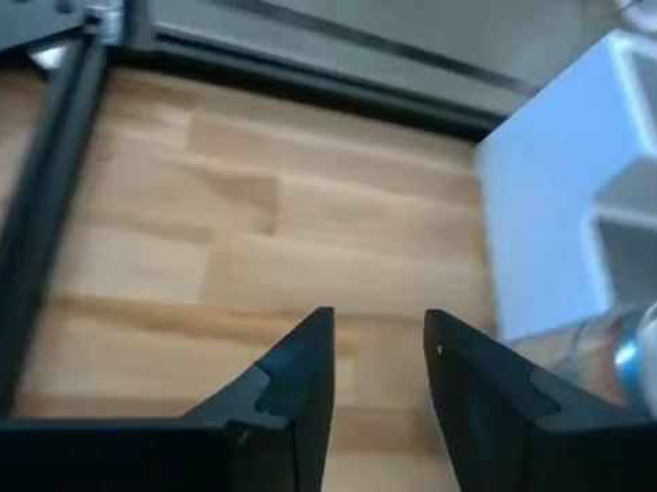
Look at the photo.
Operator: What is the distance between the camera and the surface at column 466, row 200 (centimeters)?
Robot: About 29.5 centimeters.
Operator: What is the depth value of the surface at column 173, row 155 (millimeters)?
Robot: About 249 millimeters.
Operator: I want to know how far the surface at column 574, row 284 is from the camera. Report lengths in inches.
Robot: About 8.3 inches.
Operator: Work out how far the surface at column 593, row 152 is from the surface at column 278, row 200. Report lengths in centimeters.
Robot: About 16.6 centimeters.
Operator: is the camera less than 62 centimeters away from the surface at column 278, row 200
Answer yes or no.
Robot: Yes.
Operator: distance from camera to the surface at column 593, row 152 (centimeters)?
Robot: About 21.3 centimeters.
